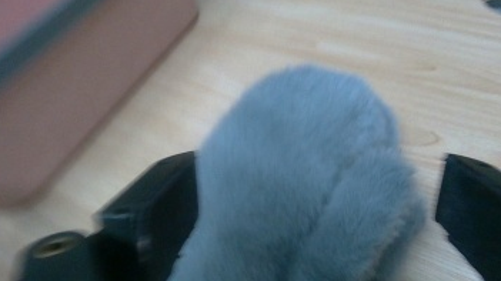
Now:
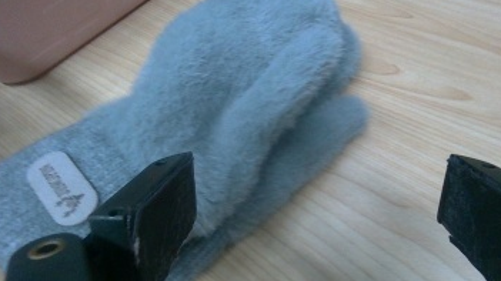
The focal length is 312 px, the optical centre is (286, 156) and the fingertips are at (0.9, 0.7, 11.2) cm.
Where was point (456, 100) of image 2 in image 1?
out of view
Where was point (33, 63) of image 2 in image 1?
[28, 183]
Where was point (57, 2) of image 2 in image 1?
[49, 116]
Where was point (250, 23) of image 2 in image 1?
[293, 143]
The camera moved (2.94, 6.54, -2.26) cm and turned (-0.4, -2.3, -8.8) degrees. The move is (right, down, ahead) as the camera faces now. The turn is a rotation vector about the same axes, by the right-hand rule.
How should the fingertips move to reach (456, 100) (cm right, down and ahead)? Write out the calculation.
In image 1: out of view, so can't triangulate
Depth ≈ 20.7 cm
Right of the camera = (x - centre x) · depth / focal length = (456 - 286) · 20.7 / 312 = 11.3 cm
Down from the camera = (y - centre y) · depth / focal length = (100 - 156) · 20.7 / 312 = -3.7 cm
Offset = (right, down, depth) - fingertips = (11.3, -3.7, 20.7) - (0.9, 0.7, 11.2) = (10.4, -4.4, 9.5) cm
Between the fingers? no
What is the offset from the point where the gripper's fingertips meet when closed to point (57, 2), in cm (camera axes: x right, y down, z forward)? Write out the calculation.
In image 1: (49, 116)
Lens distortion: small
With the camera's turn undone = (49, 116) rotated by (0.4, 2.3, 8.8) degrees = (77, 81)
Shift in y = 81 - 2 = 79 px
Pixels from centre = 81 - 156 = -75 px
Depth = (focal length · move down - pixels from centre · move ahead) / shift = (312 · 6.54 - (-75) · (-2.26)) / 79 = (2040.48 - 169.5) / 79 = 1870.98 / 79 = 23.7 cm
Right of the camera ≈ -17.6 cm
Down from the camera ≈ -11.9 cm
Offset = (right, down, depth) - fingertips = (-17.6, -11.9, 23.7) - (0.9, 0.7, 11.2) = (-18.5, -12.6, 12.5) cm
Between the fingers? no
